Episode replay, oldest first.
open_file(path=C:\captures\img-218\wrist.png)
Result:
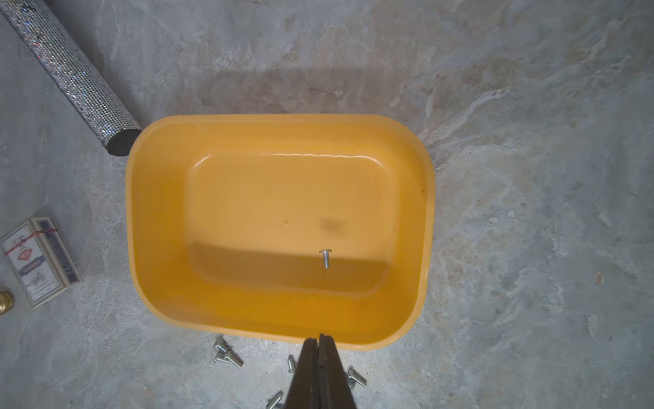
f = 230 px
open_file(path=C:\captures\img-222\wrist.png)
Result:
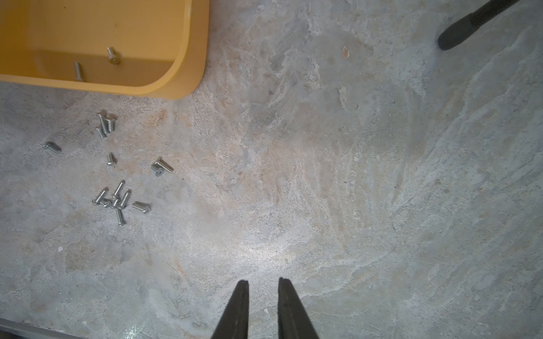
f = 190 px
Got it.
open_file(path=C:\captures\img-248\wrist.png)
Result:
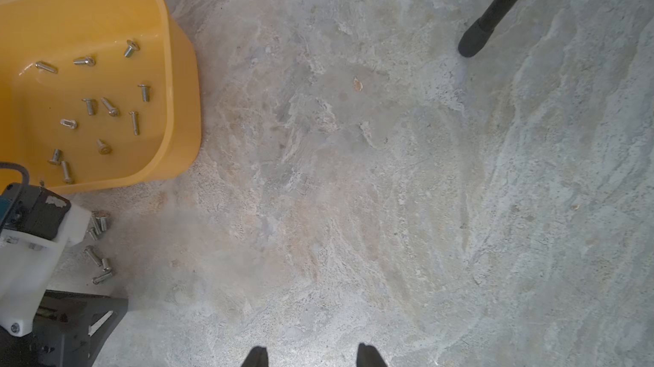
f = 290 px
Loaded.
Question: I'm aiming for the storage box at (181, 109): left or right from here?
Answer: Left, I think.

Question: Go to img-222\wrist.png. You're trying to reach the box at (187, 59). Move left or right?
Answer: From what I can see, left.

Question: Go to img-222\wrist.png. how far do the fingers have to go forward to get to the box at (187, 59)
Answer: 5.1 in ahead.

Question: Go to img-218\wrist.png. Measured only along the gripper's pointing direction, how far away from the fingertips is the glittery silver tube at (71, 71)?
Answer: About 7.8 in along the axis.

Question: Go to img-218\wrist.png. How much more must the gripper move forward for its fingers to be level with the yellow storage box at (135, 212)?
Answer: 4.5 in from the fingertips.

